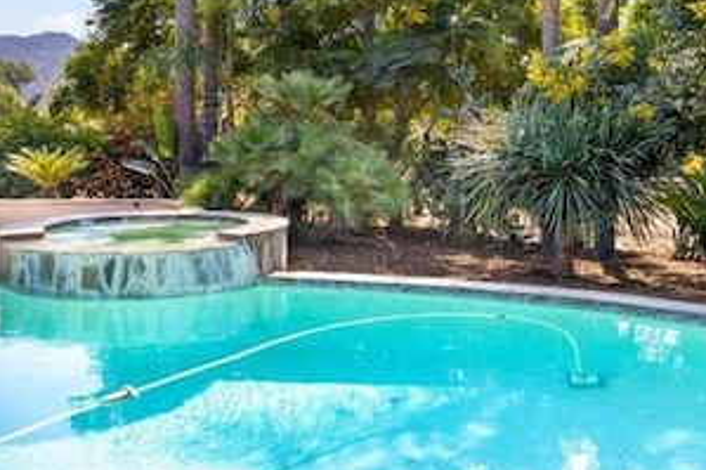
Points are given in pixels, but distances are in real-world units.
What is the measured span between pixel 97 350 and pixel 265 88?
5555mm

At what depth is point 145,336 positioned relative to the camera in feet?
26.8

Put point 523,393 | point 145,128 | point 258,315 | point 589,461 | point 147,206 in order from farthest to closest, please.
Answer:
1. point 145,128
2. point 147,206
3. point 258,315
4. point 523,393
5. point 589,461

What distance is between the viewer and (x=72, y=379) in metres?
6.94

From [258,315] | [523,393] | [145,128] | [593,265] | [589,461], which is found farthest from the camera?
[145,128]

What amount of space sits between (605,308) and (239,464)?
4493mm

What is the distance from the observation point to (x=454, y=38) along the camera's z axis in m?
13.7

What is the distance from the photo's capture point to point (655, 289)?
989 centimetres

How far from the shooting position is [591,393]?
22.2ft

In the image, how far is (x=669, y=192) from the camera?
891 cm

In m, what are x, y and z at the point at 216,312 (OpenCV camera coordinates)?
(-1.36, 0.76, 8.96)

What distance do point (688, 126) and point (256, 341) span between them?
4.88m

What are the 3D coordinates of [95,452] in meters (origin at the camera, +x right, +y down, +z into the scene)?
(-1.57, 1.32, 5.62)

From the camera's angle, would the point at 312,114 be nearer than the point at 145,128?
Yes

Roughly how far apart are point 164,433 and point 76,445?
552mm

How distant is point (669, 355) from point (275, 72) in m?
8.98

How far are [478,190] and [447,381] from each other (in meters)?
3.19

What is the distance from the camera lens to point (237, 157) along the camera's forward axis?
39.8 feet

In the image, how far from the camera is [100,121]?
64.8 ft

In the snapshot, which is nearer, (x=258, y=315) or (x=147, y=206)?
(x=258, y=315)

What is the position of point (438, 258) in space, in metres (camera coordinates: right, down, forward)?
(1.13, 0.30, 11.84)

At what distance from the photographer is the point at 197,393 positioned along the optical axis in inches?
267

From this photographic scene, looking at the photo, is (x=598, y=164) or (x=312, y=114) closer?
(x=598, y=164)
